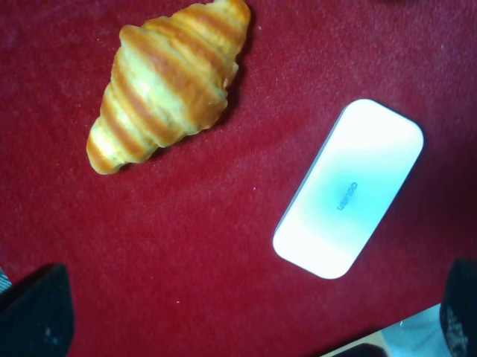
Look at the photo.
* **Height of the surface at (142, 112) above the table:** 1.7 inches
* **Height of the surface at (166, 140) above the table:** 1.2 inches
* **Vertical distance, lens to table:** 13.5 inches
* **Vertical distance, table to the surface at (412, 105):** 0.0 inches
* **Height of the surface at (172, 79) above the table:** 1.9 inches
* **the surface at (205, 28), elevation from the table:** 1.3 inches
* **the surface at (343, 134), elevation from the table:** 1.1 inches
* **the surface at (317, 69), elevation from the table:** 0.0 inches
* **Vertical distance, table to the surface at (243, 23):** 0.7 inches
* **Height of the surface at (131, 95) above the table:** 1.7 inches
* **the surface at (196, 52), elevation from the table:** 1.6 inches
